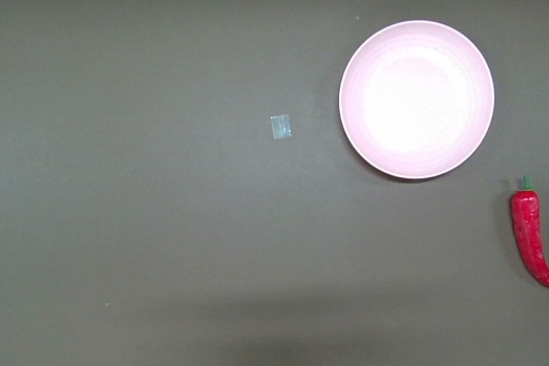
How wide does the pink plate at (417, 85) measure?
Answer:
Around 19.7 centimetres
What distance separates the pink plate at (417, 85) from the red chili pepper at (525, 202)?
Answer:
Around 20.7 centimetres
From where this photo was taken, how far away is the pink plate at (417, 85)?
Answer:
Around 53.0 centimetres
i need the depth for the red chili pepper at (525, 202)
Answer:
Around 51.9 centimetres
